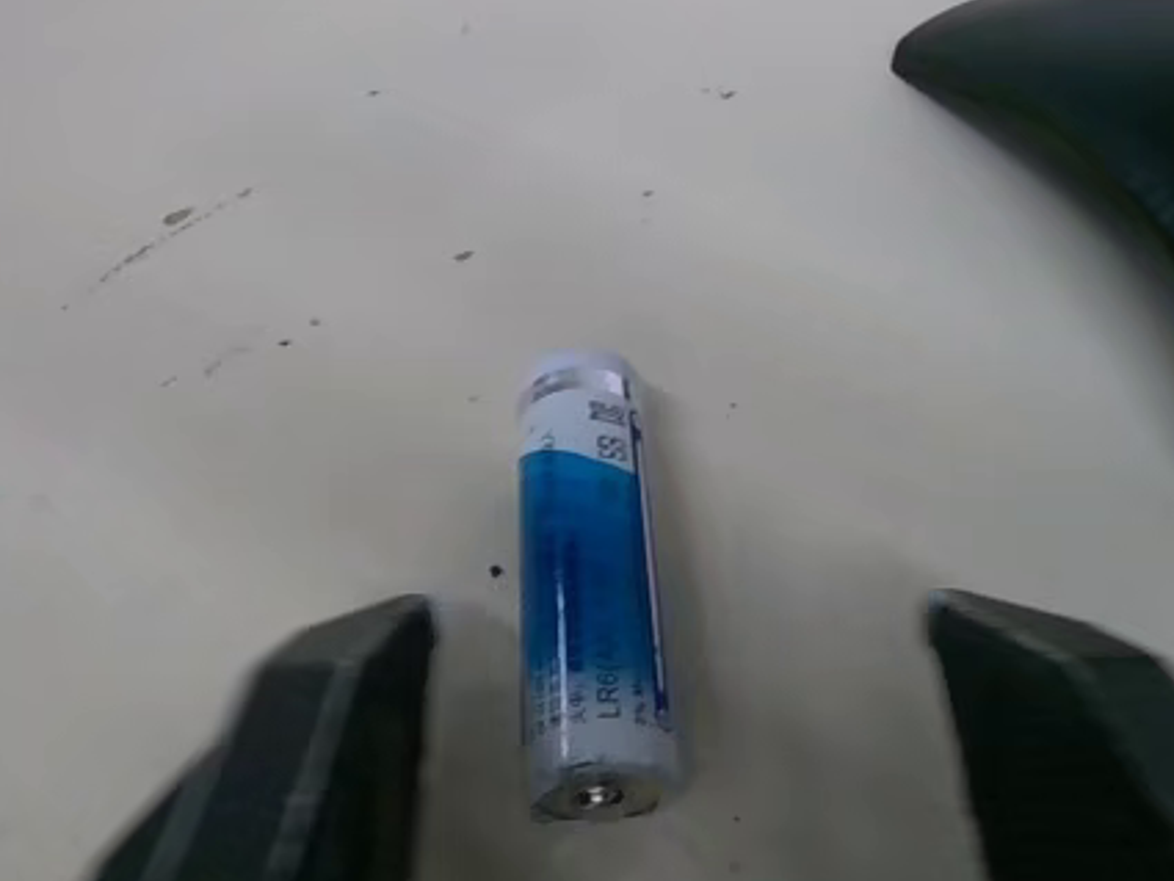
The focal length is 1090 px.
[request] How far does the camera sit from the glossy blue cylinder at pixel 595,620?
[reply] Roughly 99 millimeters from the viewpoint.
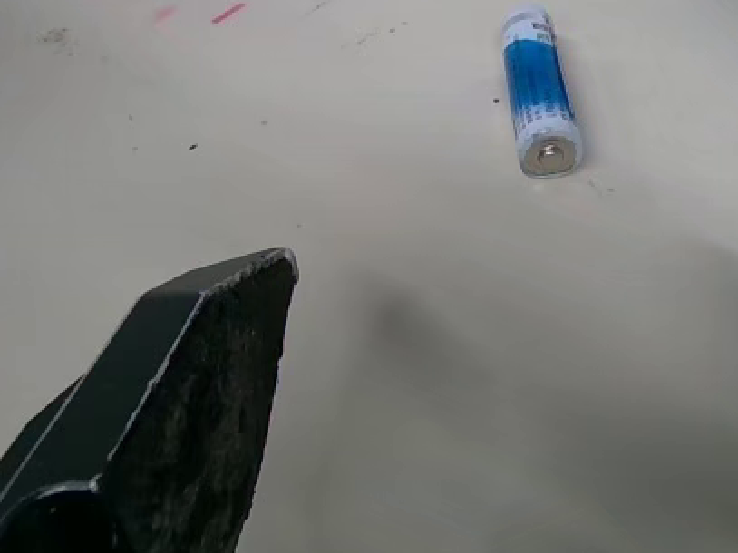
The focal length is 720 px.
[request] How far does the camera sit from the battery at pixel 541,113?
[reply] Roughly 151 millimeters from the viewpoint.
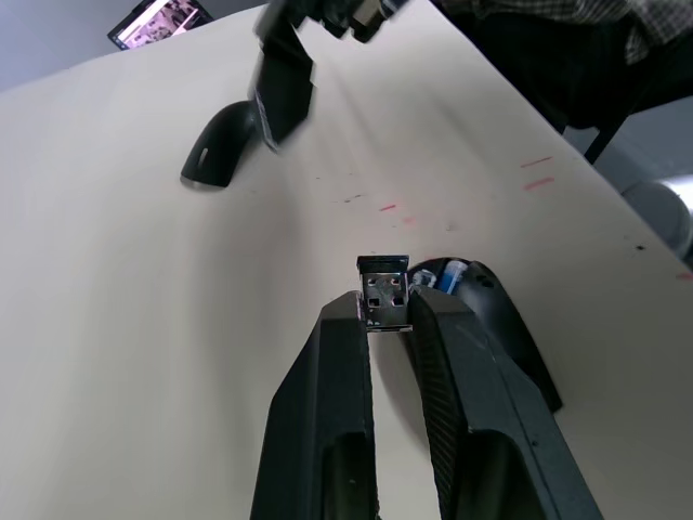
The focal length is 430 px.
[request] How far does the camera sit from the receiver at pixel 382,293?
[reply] Roughly 103 millimeters from the viewpoint.
